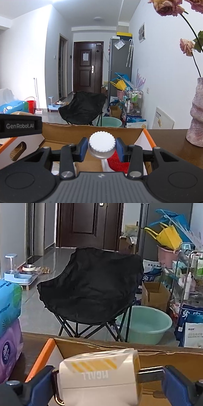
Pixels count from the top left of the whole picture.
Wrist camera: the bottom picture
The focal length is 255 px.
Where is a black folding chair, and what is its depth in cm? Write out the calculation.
Pixel: (90, 288)
Edges: (37, 285), (134, 301)
Size in pixels = √((134 - 37)² + (301 - 285)²) = 98 px
True size ≈ 55.6 cm
Depth = focal length · true size / size in pixels = 255 · 55.6 / 98 = 144.7 cm
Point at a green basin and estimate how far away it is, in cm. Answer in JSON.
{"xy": [146, 324], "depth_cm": 186.2}
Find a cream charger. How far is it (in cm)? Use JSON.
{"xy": [100, 380], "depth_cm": 12.9}
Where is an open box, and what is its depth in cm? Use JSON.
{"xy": [180, 353], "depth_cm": 29.4}
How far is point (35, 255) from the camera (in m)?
3.633
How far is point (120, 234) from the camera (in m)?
4.347
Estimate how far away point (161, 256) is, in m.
2.565
